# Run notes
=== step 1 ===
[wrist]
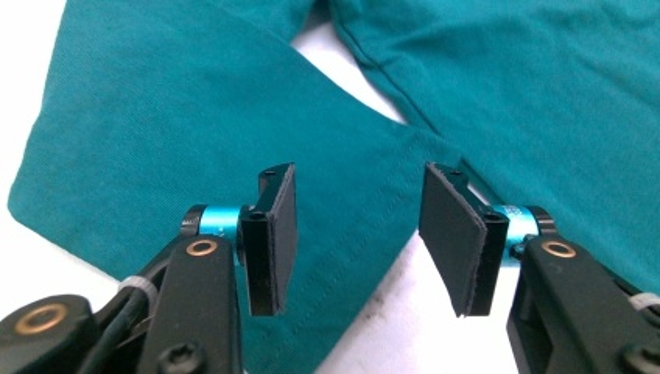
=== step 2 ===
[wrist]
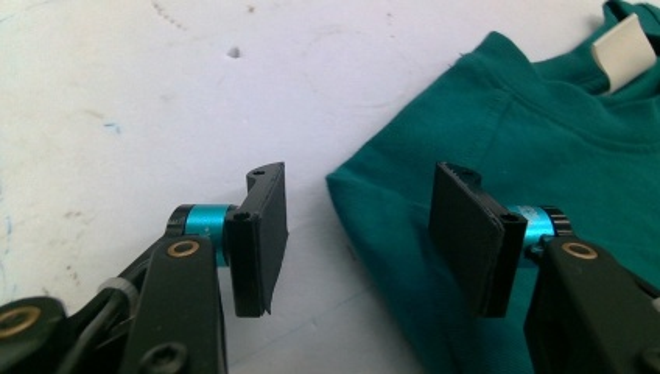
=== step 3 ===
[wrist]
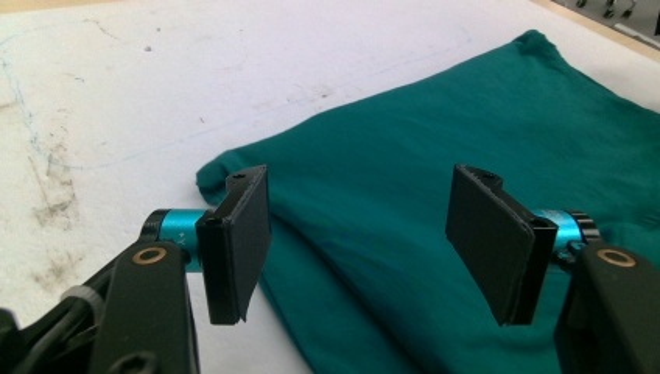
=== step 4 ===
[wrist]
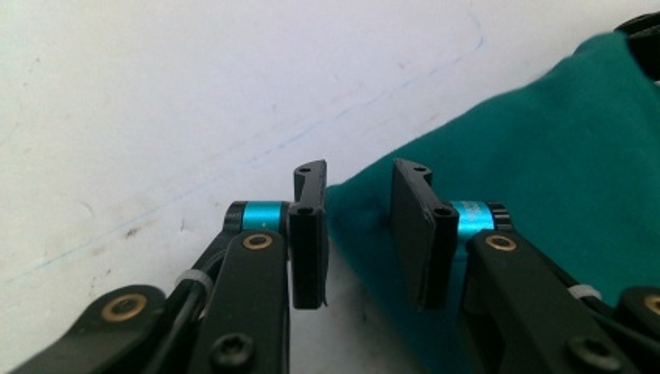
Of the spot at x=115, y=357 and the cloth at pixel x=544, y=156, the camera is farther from the cloth at pixel x=544, y=156.
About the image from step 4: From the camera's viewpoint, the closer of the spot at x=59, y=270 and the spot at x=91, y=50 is the spot at x=59, y=270.
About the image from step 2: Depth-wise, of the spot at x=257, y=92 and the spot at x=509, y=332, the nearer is the spot at x=509, y=332.
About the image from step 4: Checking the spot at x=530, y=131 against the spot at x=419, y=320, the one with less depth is the spot at x=419, y=320.
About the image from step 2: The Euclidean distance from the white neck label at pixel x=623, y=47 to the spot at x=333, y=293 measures 0.165 m.
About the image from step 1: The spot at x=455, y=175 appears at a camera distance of 0.092 m.
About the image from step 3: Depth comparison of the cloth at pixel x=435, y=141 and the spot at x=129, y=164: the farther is the cloth at pixel x=435, y=141.
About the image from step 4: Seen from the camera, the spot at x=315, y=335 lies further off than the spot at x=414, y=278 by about 0.030 m.
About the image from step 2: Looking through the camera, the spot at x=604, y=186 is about 0.115 m away.
